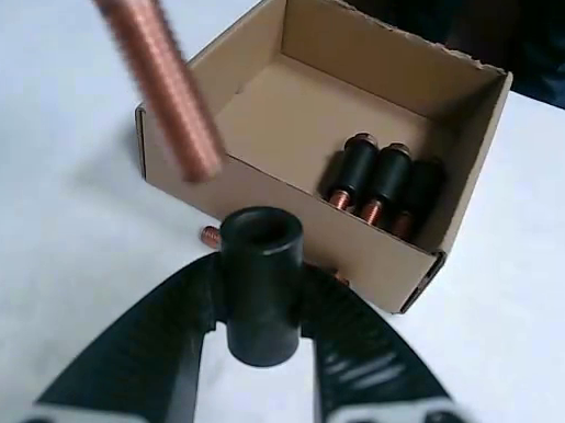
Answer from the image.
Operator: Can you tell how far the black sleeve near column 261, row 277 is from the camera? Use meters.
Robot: 0.115 m.
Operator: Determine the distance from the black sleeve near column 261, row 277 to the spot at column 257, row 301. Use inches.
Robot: 0.3 in.
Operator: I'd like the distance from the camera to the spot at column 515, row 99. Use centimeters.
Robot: 36.7 cm.
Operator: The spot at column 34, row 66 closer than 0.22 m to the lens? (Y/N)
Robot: N.
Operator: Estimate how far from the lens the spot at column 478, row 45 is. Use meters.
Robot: 1.055 m.
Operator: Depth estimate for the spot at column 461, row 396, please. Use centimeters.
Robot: 22.1 cm.
